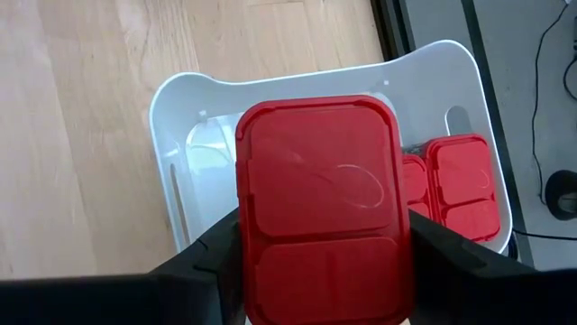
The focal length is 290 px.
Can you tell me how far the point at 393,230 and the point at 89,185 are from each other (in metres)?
0.200

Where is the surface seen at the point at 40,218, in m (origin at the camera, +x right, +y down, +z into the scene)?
(-0.161, 0.035, 0.186)

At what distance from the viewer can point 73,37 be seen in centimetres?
19.8

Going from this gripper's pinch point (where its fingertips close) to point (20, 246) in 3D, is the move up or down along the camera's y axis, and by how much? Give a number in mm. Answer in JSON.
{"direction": "down", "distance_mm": 33}

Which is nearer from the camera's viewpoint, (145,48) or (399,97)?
(145,48)

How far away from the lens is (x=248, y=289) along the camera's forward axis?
0.075m

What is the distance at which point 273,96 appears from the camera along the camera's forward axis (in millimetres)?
190

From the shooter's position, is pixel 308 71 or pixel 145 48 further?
pixel 308 71

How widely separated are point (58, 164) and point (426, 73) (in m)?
0.254

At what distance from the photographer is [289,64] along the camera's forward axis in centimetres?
23.7

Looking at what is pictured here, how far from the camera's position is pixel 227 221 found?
0.085 metres

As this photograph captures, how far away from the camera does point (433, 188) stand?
0.163 m

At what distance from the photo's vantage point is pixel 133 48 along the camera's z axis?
207mm

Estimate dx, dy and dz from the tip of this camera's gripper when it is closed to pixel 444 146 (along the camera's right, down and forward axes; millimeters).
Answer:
(78, -28, 58)

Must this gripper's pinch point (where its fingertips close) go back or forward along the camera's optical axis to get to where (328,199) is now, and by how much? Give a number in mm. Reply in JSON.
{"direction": "back", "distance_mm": 31}

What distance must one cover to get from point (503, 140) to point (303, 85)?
1.600 metres

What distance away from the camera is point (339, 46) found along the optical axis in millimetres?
250

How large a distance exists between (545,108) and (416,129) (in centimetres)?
177.9

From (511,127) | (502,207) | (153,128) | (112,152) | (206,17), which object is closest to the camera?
(153,128)

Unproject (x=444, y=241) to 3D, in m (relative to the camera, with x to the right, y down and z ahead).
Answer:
(0.039, 0.020, 0.073)

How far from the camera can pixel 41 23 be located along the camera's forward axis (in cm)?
19.3

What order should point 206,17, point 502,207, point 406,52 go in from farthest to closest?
point 406,52, point 206,17, point 502,207

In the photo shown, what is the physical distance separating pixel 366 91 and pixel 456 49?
0.219 feet

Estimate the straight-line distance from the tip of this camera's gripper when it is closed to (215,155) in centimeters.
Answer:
12.7

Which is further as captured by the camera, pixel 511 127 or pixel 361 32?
pixel 511 127

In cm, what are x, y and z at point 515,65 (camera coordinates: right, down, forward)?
(114.0, -49.9, 146.6)
